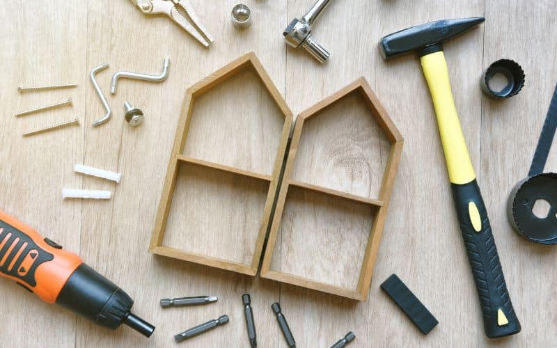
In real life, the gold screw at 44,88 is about 2 inches long.
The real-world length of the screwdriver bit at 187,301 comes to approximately 2 inches.
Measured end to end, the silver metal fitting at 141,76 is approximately 2 inches.
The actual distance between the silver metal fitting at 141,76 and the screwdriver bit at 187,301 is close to 8 inches.
